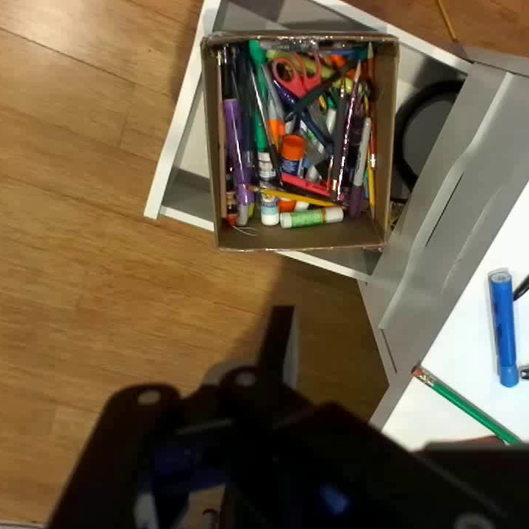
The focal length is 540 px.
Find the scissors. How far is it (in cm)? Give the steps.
Location: (289, 70)
Edges: (292, 53), (306, 93)
Span in the image = √((306 - 292)² + (93 - 53)²) = 42 px
Real span ≈ 4.4 cm
Distance = focal length × real span / span in the image = 540 × 4.4 / 42 = 56.6 cm
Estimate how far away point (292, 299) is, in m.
1.29
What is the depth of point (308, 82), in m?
0.60
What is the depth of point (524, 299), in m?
0.48
